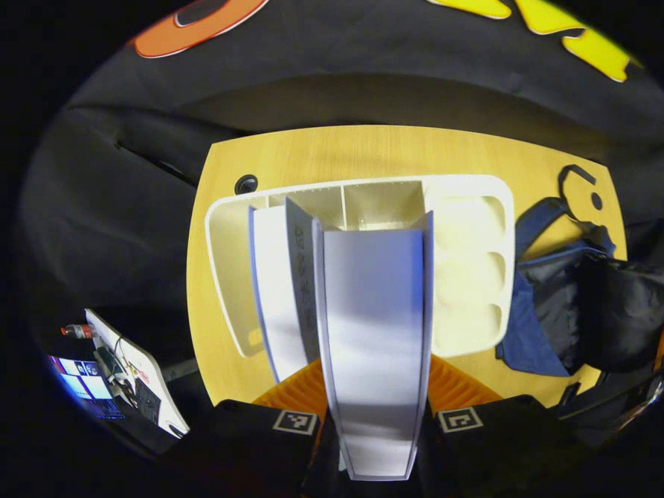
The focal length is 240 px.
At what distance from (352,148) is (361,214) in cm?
20.7

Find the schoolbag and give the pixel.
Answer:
(591,309)

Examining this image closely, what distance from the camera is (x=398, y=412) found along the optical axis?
0.249 ft

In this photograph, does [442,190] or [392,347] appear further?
[442,190]

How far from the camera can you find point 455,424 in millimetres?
49

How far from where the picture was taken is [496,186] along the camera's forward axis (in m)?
0.194

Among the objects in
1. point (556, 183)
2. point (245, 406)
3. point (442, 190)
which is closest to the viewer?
point (245, 406)

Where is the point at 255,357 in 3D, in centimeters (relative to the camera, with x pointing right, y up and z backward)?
(-16.5, -24.3, -41.6)

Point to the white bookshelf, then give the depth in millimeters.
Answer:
(472, 264), 217 millimeters

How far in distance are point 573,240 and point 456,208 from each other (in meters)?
0.392

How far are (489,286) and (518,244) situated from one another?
0.201 metres

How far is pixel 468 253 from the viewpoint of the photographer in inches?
8.45

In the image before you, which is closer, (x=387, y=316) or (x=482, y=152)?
(x=387, y=316)

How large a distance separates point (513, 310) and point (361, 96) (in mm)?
523

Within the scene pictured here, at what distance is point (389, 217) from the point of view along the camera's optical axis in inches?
13.75

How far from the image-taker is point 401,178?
215 mm

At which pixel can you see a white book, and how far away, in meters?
[375, 331], 0.081 meters

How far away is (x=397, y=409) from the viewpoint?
76 mm

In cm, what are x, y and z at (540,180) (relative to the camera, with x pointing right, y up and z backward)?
(44.3, 18.0, -34.5)

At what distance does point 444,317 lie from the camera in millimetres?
228
